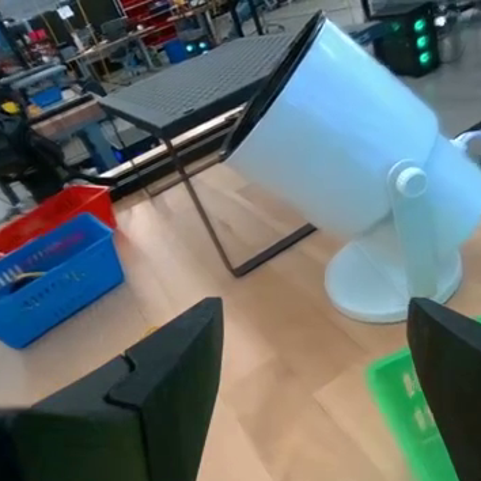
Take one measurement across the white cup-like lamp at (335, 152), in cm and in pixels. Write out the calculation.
True size ≈ 19.6 cm
Endpoints: (270, 77), (455, 291)
Size in the image = √((455 - 270)² + (291 - 77)²) = 283 px
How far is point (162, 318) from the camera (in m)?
0.402
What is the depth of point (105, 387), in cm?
6.3
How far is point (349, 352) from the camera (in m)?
0.298
